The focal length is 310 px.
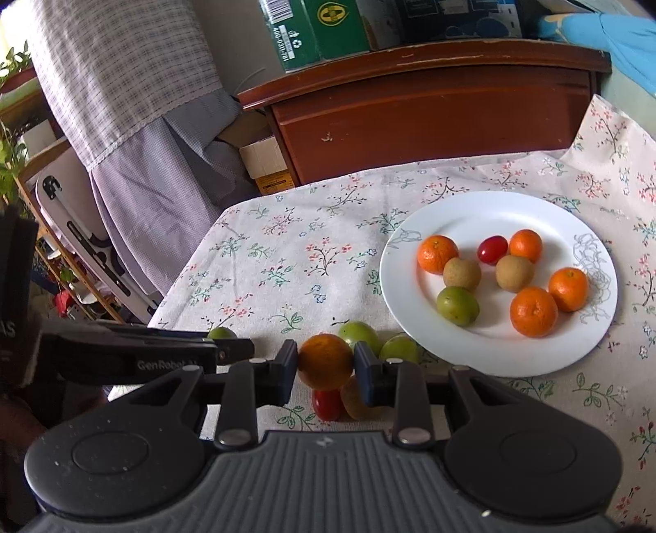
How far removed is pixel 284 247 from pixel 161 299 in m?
0.691

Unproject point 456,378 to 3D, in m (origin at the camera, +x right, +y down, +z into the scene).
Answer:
(0.039, 0.030, 0.080)

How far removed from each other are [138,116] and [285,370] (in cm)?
57.5

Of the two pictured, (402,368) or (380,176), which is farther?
(380,176)

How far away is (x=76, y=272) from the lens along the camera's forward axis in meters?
0.636

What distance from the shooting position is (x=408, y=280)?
23.4cm

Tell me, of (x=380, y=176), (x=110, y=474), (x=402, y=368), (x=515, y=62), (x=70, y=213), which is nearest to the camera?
(x=110, y=474)

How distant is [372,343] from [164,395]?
0.460ft

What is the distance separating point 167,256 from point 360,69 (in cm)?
53.2

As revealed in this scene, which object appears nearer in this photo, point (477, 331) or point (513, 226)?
point (477, 331)

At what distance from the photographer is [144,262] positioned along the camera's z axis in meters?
0.591

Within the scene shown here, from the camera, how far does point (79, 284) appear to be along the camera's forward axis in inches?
31.10

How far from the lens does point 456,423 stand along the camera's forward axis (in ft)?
0.230

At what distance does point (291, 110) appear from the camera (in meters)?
0.353

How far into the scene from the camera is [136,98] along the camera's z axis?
417 millimetres

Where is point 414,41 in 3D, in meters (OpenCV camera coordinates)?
(0.174, -0.453, 0.441)

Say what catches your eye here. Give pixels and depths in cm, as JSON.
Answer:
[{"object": "white plate", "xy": [497, 371], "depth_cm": 15.5}]

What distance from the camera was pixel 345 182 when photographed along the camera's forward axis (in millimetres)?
396
